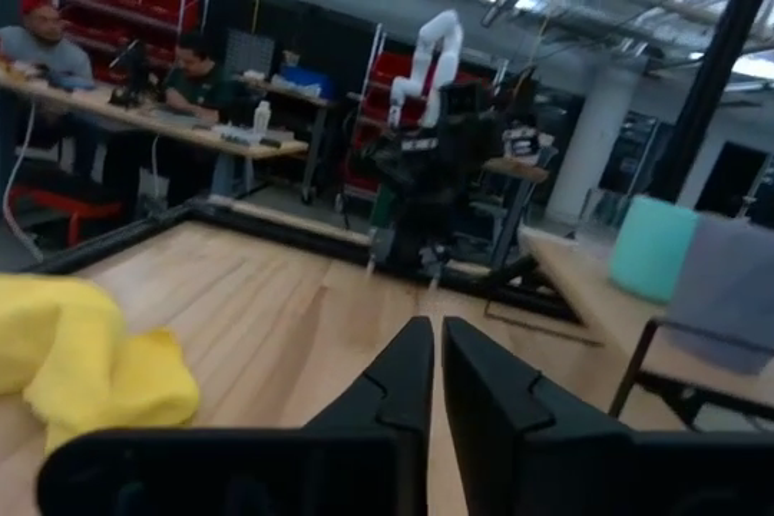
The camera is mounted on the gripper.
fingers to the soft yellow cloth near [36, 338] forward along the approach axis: 19 cm
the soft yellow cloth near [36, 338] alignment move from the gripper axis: left by 27 cm and down by 11 cm
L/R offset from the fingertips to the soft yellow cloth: left by 27 cm
